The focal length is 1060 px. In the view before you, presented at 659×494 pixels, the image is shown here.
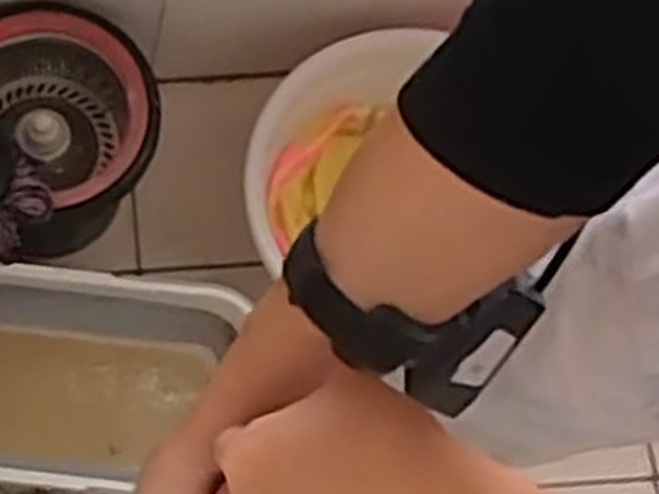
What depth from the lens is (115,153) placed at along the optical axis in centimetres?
106.2

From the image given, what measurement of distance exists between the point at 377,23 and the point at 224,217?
283 mm

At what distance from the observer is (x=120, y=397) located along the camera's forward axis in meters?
1.193

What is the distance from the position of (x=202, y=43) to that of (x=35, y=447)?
0.499 m

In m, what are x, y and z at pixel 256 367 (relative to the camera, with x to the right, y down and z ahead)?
(-0.032, 0.053, 0.473)

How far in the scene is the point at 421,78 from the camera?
1.300ft

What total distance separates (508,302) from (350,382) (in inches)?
3.42

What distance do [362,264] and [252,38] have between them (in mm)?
857

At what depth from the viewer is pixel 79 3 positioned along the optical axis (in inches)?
43.90

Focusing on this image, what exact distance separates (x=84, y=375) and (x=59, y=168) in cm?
24.6

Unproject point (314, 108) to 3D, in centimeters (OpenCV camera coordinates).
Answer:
(-2.1, -15.6, 124.7)

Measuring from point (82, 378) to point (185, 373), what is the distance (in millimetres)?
123

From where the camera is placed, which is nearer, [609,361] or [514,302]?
[514,302]

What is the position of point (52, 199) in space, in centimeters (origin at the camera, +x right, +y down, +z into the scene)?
(-26.9, -4.9, 102.3)

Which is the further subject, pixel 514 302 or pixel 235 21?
pixel 235 21

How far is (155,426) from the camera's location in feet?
3.880

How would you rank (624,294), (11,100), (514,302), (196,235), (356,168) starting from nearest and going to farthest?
(356,168) < (514,302) < (624,294) < (11,100) < (196,235)

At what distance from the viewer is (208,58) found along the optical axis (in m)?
1.270

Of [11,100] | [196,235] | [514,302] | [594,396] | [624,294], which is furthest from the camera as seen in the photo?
[196,235]

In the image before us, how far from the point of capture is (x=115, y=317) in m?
1.156

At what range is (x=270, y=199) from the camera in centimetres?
124.2

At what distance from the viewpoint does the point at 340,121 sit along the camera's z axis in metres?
1.270

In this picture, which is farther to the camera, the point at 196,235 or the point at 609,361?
the point at 196,235
